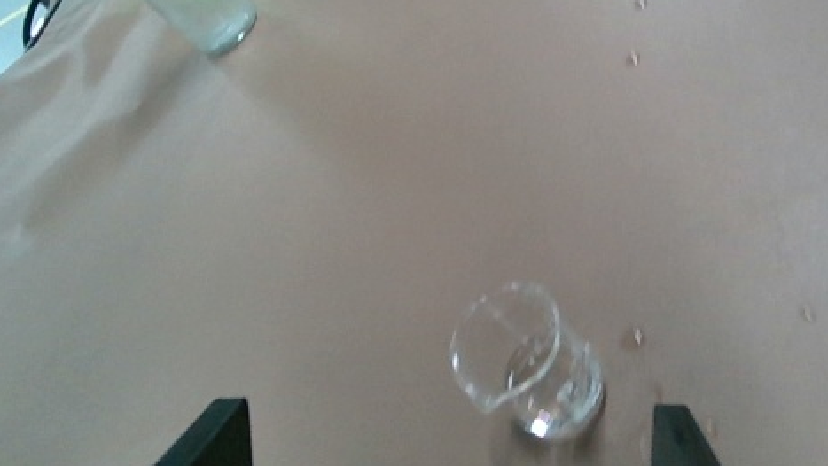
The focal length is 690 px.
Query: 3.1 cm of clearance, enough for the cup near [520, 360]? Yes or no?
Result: No.
